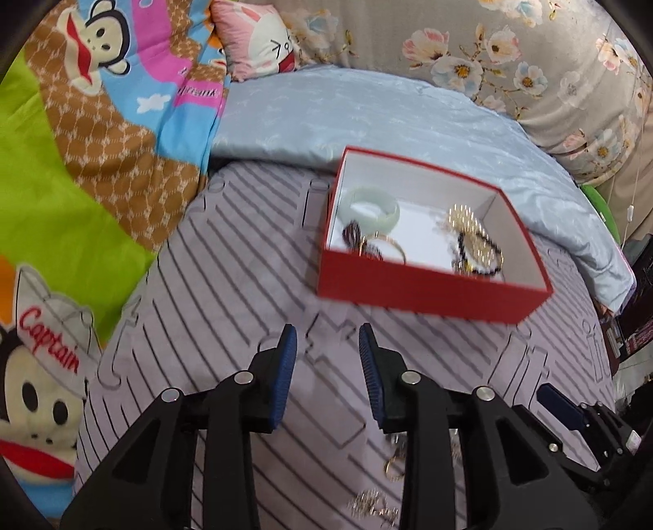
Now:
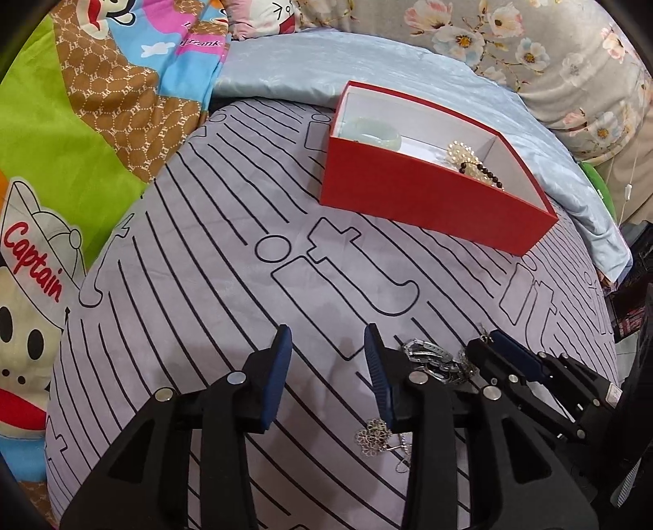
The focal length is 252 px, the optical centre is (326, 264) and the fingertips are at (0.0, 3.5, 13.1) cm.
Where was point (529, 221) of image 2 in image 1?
[524, 299]
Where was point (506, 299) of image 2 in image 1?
[495, 375]
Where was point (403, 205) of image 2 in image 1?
[397, 296]
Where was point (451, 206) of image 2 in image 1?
[445, 297]
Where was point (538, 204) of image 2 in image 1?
[536, 281]
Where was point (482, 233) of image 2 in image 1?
[476, 312]
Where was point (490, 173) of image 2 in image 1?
[489, 240]
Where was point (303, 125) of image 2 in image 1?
[301, 197]
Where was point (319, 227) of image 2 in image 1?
[316, 324]
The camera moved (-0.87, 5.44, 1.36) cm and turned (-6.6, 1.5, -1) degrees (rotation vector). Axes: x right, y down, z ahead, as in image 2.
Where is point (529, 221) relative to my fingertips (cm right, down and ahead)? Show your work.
Match in image 1: (524, 299)
Lens distortion: too large to triangulate
Depth ≈ 17.4 cm
Right of the camera ≈ 18.7 cm
Down from the camera ≈ -4.0 cm
From the fingertips = (right, down, depth) − fingertips = (18.7, -4.0, 17.4) − (0.0, 3.5, 13.1) = (18.7, -7.5, 4.3) cm
Between the fingers? no
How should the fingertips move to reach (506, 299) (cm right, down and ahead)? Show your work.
Match in image 1: (495, 375)
Lens distortion: too large to triangulate
Depth ≈ 18.4 cm
Right of the camera ≈ 16.3 cm
Down from the camera ≈ 3.2 cm
From the fingertips = (right, down, depth) − fingertips = (16.3, 3.2, 18.4) − (0.0, 3.5, 13.1) = (16.3, -0.3, 5.3) cm
Between the fingers? no
